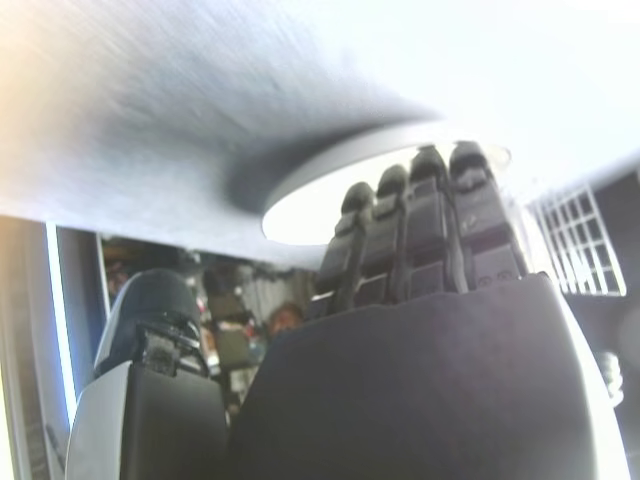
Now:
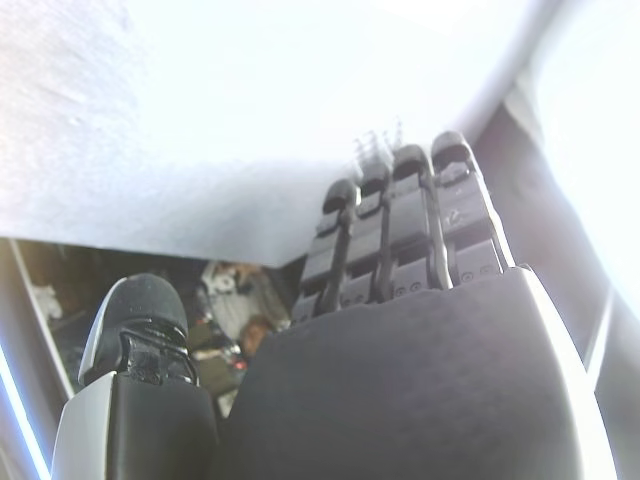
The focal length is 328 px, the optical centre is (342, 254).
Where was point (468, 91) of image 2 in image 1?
[616, 159]
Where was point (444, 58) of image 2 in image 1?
[623, 128]
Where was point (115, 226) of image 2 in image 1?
[215, 234]
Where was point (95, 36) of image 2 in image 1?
[308, 67]
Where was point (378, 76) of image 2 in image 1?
[551, 138]
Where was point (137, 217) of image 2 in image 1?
[240, 229]
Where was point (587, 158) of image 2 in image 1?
out of view
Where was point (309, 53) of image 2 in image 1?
[506, 110]
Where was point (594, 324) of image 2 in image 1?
out of view
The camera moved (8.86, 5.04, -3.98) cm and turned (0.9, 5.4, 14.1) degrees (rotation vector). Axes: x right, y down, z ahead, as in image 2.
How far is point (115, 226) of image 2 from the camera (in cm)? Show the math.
Same point in image 1: (215, 234)
Lens distortion: small
Corrected for the turn = (215, 234) rotated by (-0.9, -5.4, -14.1) degrees = (178, 275)
Shift in x = 178 - 115 = 63 px
Pixels from centre = 178 - 342 = -164 px
Depth = (focal length · move right - pixels from centre · move ahead) / shift = (328 · 8.86 - (-164) · (-3.98)) / 63 = (2906.08 - 652.72) / 63 = 2253.36 / 63 = 35.8 cm
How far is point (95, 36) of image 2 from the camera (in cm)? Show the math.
Same point in image 1: (308, 67)
Lens distortion: small
Corrected for the turn = (308, 67) rotated by (-0.9, -5.4, -14.1) degrees = (232, 88)
Shift in x = 232 - 95 = 137 px
Pixels from centre = 232 - 342 = -110 px
Depth = (focal length · move right - pixels from centre · move ahead) / shift = (328 · 8.86 - (-110) · (-3.98)) / 137 = (2906.08 - 437.8) / 137 = 2468.28 / 137 = 18.0 cm
